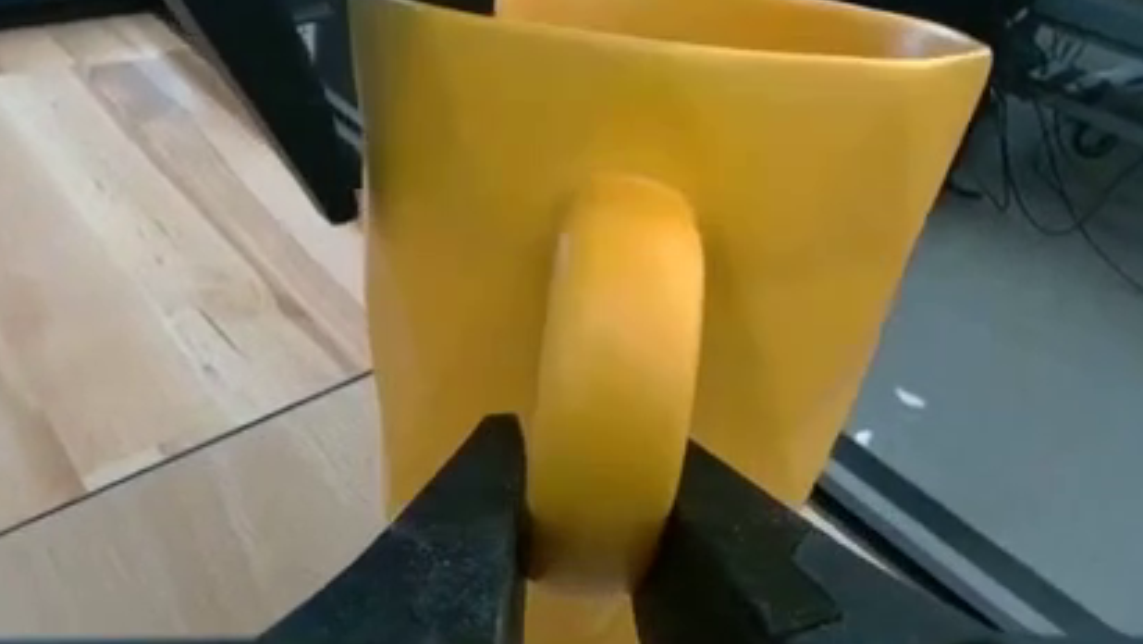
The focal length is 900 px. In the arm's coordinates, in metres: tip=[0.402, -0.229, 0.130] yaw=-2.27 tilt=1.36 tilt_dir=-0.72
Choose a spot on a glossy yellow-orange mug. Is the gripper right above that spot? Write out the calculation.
Glossy yellow-orange mug: pixel (658, 145)
Going straight down, the gripper lands at: (585, 443)
Offset right in the picture ≈ 0.002 m
Offset up in the picture ≈ 0.006 m
Picture right, in the arm's axes = (cos(yaw), sin(yaw)) = (cos(-2.27), sin(-2.27)) = (-0.644, -0.765)
Picture up, in the arm's axes = (-sin(yaw), cos(yaw)) = (0.765, -0.644)
Move = offset right × picture right + offset up × picture up = 0.002 × (-0.644, -0.765) + 0.006 × (0.765, -0.644) = (0.003, -0.005) m
Goal = tip + move = (0.402, -0.229) + (0.003, -0.005) = (0.405, -0.234) m
Distance to move = √(0.003² + (-0.005)²) = 0.006 m
Lined up (within 0.02 m)? 0.006 < 0.02, so yes
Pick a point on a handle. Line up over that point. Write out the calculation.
Handle: pixel (608, 423)
Going straight down, the gripper lands at: (585, 443)
Offset right in the picture ≈ -0.002 m
Offset up in the picture ≈ -0.020 m (as if seen from straight overhead; perspective puts the point's pixel above the landing spot)
Picture right, in the arm's axes = (cos(yaw), sin(yaw)) = (cos(-2.27), sin(-2.27)) = (-0.644, -0.765)
Picture up, in the arm's axes = (-sin(yaw), cos(yaw)) = (0.765, -0.644)
Move = offset right × picture right + offset up × picture up = -0.002 × (-0.644, -0.765) + (-0.020) × (0.765, -0.644) = (-0.014, 0.014) m
Goal = tip + move = (0.402, -0.229) + (-0.014, 0.014) = (0.388, -0.215) m
Distance to move = √((-0.014)² + 0.014²) = 0.01980 m
Lined up before moving (within 0.02 m)? 0.01980 < 0.02, so yes
